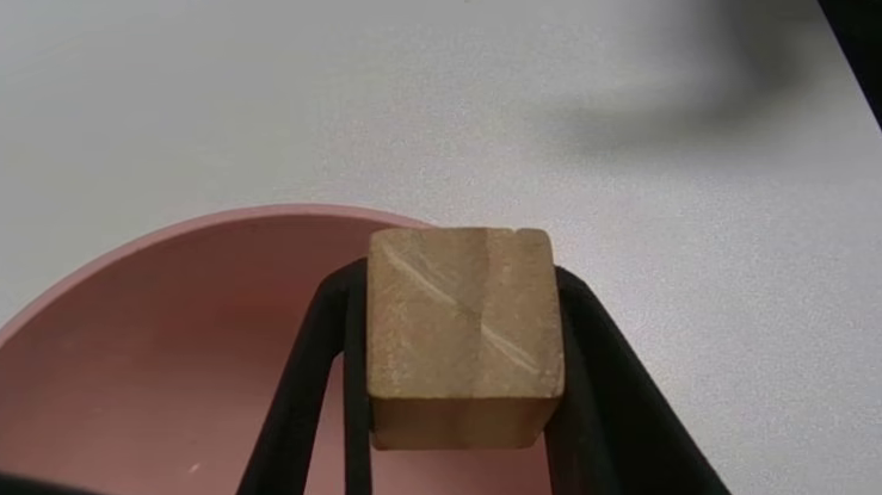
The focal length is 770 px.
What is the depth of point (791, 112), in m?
0.263
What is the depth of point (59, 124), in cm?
25.9
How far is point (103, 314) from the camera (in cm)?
16.4
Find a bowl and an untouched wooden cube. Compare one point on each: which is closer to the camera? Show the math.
Bowl: at (109, 397), depth ≈ 17.9 cm
Untouched wooden cube: at (464, 328), depth ≈ 12.6 cm
Depths: 12.6 < 17.9
Closer: untouched wooden cube
